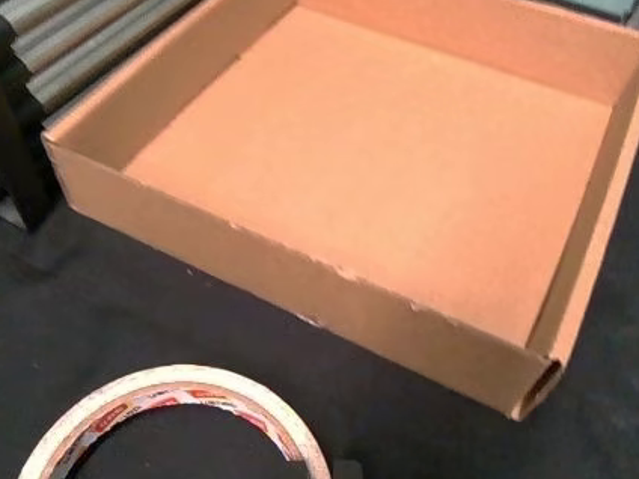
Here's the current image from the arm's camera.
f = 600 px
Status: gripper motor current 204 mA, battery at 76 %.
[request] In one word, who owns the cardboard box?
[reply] Unknown
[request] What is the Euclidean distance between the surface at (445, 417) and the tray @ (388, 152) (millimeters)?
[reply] 133 mm
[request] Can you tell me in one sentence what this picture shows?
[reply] An open, empty cardboard box sits on a dark surface, with part of a roll of tape in front of it and some grey ridged material at the upper left.
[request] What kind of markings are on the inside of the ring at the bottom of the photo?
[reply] Red and white printed markings
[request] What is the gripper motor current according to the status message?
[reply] The gripper motor current is 204 mA.
